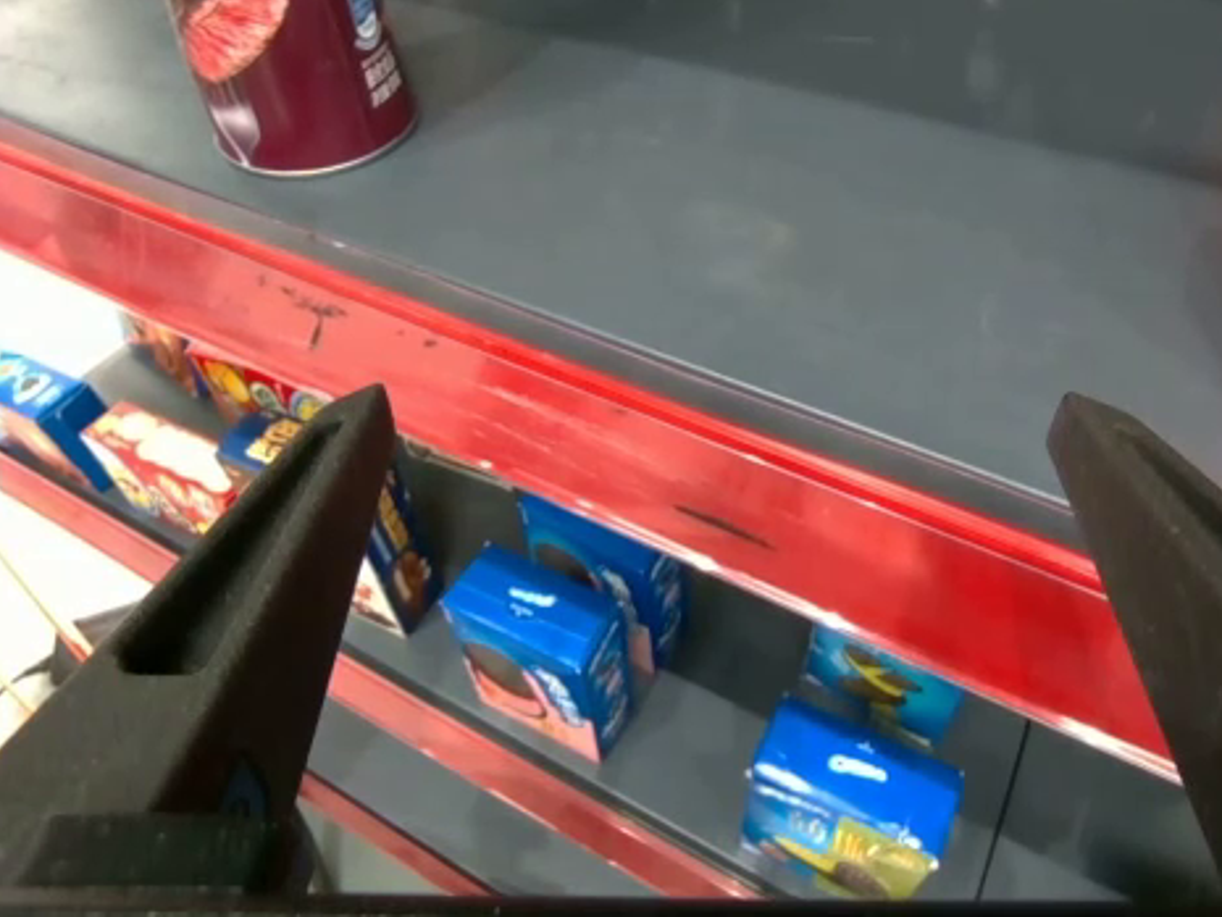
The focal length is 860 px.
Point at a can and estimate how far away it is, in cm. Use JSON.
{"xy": [287, 40], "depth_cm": 24.2}
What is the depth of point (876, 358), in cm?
21.1
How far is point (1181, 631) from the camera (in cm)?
9.2
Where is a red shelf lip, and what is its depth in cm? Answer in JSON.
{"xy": [923, 576], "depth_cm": 19.2}
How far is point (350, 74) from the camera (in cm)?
25.8
